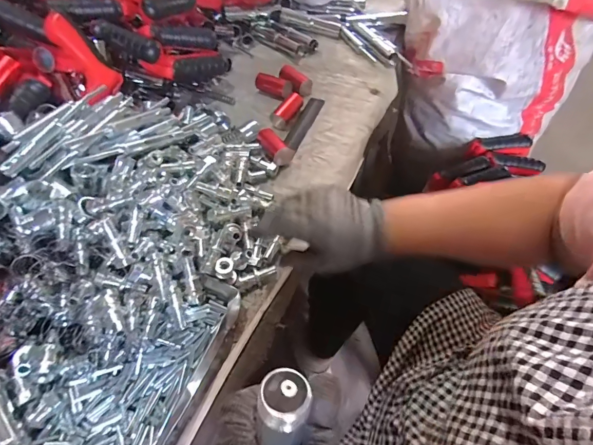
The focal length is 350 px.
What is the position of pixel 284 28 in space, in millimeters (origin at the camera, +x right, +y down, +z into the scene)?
(-25, -405, 728)

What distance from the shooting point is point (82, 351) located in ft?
1.163

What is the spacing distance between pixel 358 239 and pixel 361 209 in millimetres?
34

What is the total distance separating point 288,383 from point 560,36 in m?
0.773

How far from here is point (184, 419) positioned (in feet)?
1.136

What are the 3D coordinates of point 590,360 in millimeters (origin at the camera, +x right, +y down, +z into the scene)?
(159, 74, 187)

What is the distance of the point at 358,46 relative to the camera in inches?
27.46

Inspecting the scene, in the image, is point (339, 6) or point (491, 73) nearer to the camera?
point (491, 73)

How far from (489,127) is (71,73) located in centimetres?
77.2

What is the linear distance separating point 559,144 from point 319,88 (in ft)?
4.820

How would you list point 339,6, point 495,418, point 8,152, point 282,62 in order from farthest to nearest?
point 339,6 > point 282,62 > point 8,152 > point 495,418

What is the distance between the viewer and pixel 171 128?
52.1cm

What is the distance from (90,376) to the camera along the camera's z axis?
1.145ft

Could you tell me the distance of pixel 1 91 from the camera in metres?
0.451

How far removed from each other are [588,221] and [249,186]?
0.380 m

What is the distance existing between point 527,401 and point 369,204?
0.706 ft

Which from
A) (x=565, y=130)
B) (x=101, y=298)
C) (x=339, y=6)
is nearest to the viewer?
(x=101, y=298)

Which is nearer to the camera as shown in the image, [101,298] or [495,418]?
[495,418]

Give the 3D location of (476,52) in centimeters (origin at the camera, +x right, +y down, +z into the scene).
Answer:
(30.1, -28.3, 57.7)

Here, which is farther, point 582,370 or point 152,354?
point 152,354

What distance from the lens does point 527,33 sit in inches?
22.49

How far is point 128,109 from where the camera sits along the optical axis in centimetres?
50.2

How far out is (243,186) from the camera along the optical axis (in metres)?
0.481
